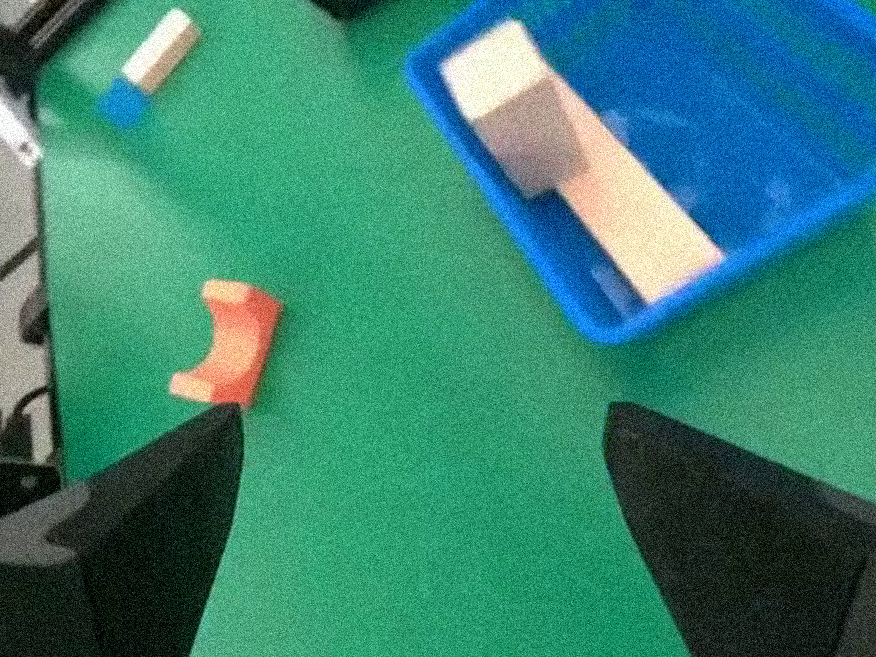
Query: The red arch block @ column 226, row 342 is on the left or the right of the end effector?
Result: Left.
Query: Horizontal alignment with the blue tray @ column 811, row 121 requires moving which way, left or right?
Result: Right.
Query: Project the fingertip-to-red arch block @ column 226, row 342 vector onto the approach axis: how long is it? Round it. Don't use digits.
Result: Nineteen centimetres.
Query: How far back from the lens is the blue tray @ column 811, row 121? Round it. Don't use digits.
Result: Twenty centimetres.
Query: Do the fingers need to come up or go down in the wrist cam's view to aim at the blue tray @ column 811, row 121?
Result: Up.
